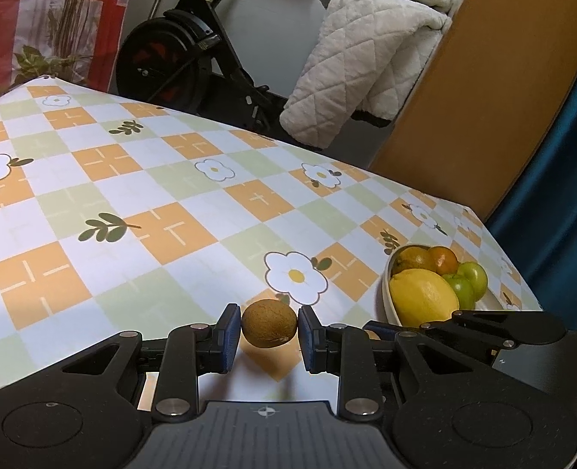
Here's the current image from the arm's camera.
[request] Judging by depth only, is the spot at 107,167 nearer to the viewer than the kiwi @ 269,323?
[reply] no
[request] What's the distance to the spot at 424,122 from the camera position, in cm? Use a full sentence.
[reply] Seen from the camera, the spot at 424,122 lies at a depth of 62.0 cm.
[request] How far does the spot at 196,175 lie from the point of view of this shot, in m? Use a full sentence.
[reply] In camera coordinates, the spot at 196,175 has a depth of 0.304 m.
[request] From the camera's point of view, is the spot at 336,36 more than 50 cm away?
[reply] yes
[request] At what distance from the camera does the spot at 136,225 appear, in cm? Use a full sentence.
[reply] From the lens, the spot at 136,225 is about 22.4 cm away.
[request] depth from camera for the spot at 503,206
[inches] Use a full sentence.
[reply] The range from the camera to the spot at 503,206 is 25.1 in.
